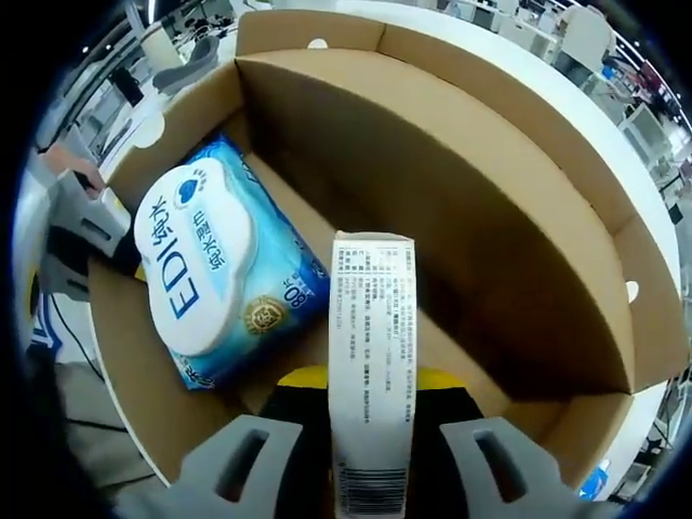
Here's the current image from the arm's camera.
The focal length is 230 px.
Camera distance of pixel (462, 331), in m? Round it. 0.12 m
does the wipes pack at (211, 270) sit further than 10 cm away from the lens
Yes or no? no
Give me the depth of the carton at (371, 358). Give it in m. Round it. 0.06 m
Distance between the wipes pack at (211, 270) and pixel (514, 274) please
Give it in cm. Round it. 11 cm
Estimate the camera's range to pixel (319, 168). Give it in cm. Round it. 12 cm
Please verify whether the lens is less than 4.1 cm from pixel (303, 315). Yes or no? no
